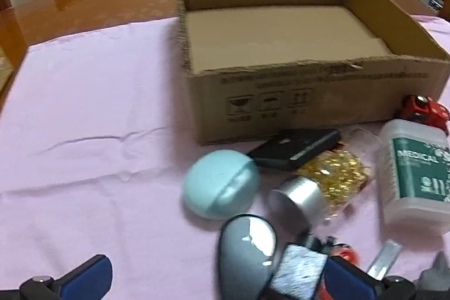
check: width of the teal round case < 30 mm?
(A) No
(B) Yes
(A)

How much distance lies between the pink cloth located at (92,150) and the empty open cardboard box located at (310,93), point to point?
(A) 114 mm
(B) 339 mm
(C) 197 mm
(C)

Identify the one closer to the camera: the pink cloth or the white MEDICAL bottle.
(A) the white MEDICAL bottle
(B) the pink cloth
(A)

